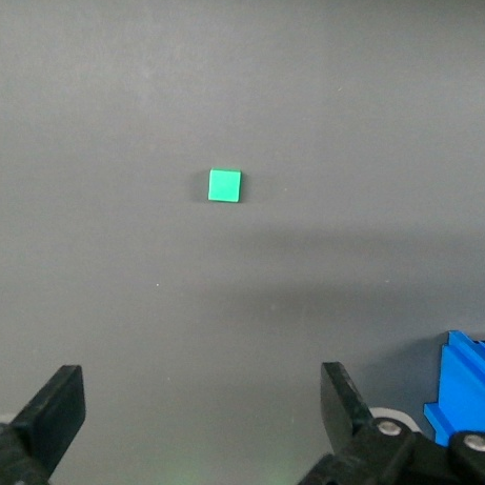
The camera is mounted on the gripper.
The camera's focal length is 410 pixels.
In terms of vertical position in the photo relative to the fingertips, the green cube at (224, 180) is further up.
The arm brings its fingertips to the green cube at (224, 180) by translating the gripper 0.4 cm to the right, 10.1 cm up and 33.8 cm forward.
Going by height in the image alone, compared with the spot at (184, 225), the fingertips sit lower.
